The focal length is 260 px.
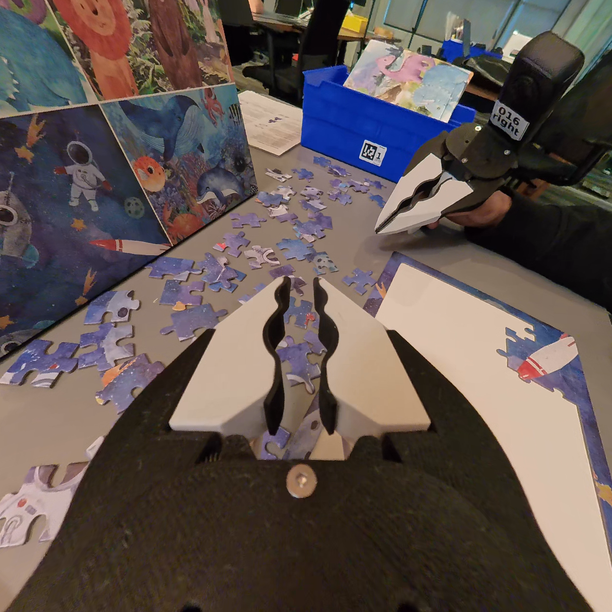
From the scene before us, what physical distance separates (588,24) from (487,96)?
213.70 inches

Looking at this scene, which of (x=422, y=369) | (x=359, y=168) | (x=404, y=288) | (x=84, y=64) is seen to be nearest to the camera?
(x=422, y=369)

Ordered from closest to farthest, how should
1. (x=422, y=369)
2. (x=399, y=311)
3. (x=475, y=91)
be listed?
1. (x=422, y=369)
2. (x=399, y=311)
3. (x=475, y=91)

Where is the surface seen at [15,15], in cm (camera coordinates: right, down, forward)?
(-15.4, -15.4, 13.6)

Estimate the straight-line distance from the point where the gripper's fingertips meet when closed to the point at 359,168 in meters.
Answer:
0.40

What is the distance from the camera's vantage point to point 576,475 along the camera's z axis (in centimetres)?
18.5

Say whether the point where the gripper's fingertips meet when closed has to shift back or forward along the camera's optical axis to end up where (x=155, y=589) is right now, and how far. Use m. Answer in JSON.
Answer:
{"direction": "back", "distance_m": 0.115}

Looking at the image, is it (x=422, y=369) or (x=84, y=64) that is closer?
(x=422, y=369)

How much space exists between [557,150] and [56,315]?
2570 millimetres

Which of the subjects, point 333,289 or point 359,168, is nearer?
point 333,289

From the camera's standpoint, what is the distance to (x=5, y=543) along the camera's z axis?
11.5 centimetres

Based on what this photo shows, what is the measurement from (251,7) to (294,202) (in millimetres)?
2707

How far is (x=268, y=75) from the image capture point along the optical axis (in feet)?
6.02

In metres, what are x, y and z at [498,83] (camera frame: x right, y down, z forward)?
(0.852, -0.984, 1.135)

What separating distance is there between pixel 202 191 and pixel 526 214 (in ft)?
1.30

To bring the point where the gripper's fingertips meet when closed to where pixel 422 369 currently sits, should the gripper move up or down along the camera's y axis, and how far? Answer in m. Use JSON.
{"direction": "down", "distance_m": 0.034}

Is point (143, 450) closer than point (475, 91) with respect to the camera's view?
Yes

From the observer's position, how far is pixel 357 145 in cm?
44.0

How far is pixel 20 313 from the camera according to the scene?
16.1 cm

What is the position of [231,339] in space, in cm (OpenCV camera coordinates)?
(-2.6, 1.2, 9.0)

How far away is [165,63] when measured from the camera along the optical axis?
0.680 feet

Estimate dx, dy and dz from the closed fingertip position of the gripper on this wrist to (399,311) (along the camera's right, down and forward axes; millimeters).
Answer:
(93, 20, 103)

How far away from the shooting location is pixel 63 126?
16.2cm

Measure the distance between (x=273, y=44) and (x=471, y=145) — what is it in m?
2.11

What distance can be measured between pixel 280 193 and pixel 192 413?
1.120 feet

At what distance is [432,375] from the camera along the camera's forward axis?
78 mm

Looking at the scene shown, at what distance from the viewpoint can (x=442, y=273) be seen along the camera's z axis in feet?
1.02
